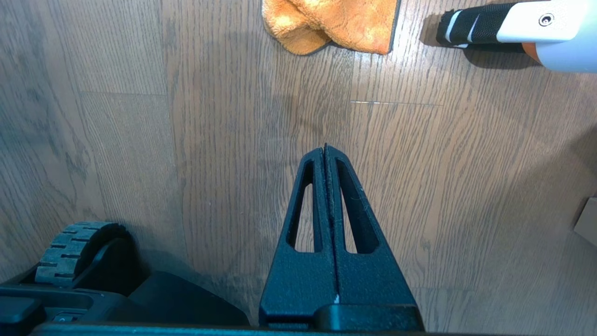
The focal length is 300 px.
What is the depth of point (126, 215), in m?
0.49
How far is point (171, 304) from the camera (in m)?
0.45
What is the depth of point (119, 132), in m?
0.44
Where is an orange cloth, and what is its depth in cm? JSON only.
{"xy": [305, 22], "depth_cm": 33.0}
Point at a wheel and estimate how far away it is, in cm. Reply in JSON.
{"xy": [75, 245], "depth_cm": 39.7}
